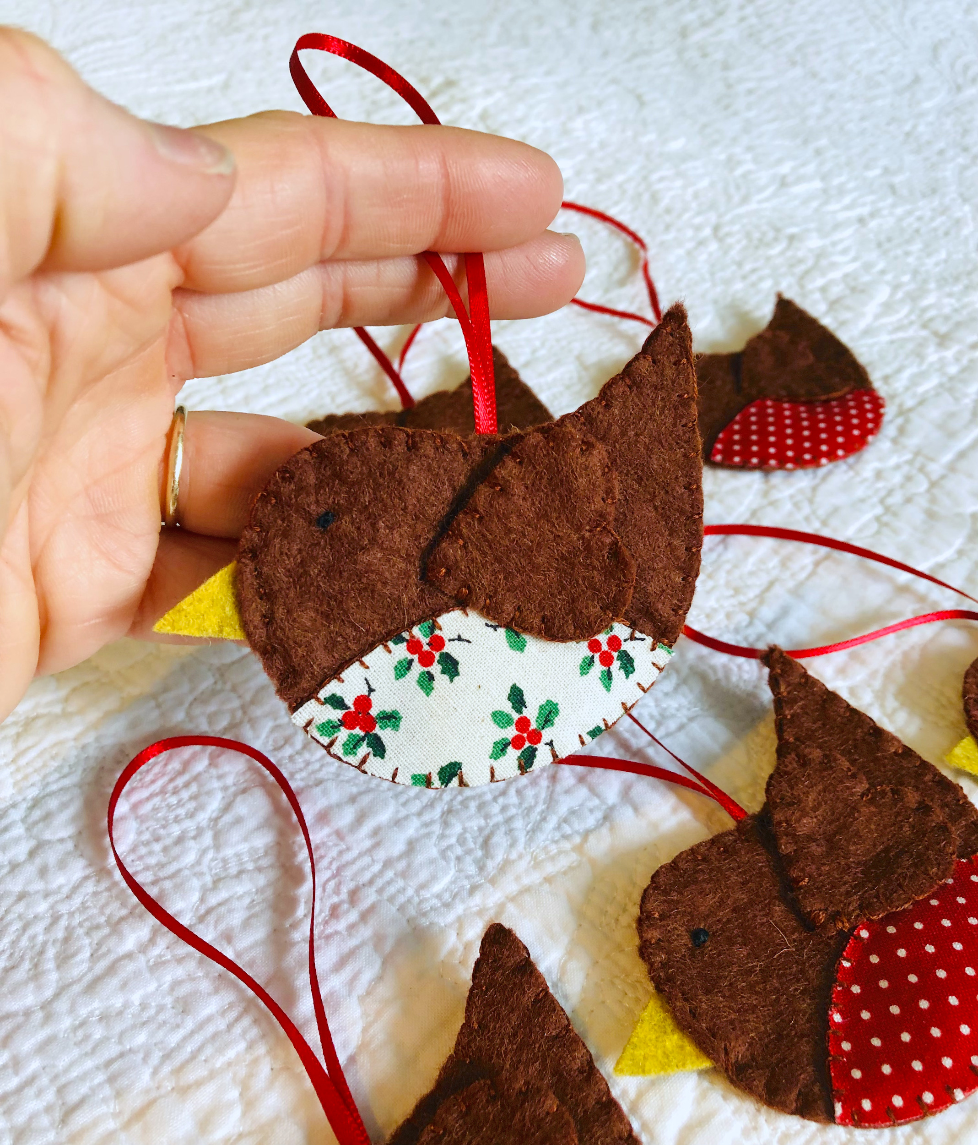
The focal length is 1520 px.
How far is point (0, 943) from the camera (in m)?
0.270
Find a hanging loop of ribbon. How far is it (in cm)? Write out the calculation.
Position in the image: (433, 259)
Endpoints: (333, 35), (494, 431)
Size in pixels = √((494 - 333)² + (431 - 35)²) = 427 px
Physical size ≈ 8.1 cm
Depth = focal length × physical size / size in pixels = 1520 × 8.1 / 427 = 28.8 cm
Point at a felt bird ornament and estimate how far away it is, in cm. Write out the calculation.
Position in the image: (472, 576)
Endpoints: (267, 667), (697, 471)
Size in pixels = √((697 - 267)² + (667 - 471)²) = 473 px
Physical size ≈ 8.1 cm
Depth = focal length × physical size / size in pixels = 1520 × 8.1 / 473 = 26.0 cm
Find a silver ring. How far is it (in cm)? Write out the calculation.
Position in the image: (174, 466)
Endpoints: (167, 528), (180, 406)
Size in pixels = √((180 - 167)² + (528 - 406)²) = 123 px
Physical size ≈ 2.3 cm
Depth = focal length × physical size / size in pixels = 1520 × 2.3 / 123 = 28.4 cm
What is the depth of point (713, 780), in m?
0.290
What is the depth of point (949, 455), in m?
0.344
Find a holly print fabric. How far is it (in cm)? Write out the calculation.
Position in the image: (477, 702)
Endpoints: (299, 726), (659, 671)
Size in pixels = √((659 - 299)² + (726 - 671)²) = 364 px
Physical size ≈ 6.3 cm
Depth = focal length × physical size / size in pixels = 1520 × 6.3 / 364 = 26.3 cm
